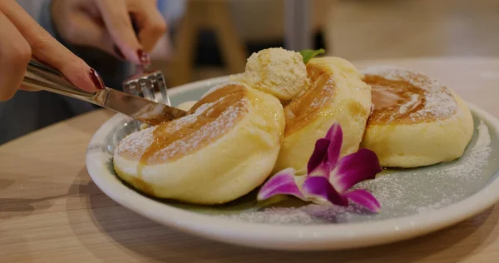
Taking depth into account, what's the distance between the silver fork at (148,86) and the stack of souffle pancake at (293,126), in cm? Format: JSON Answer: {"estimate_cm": 14.8}
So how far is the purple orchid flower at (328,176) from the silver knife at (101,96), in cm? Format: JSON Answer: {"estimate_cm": 14.6}
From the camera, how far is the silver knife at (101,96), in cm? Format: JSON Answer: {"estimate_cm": 44.0}
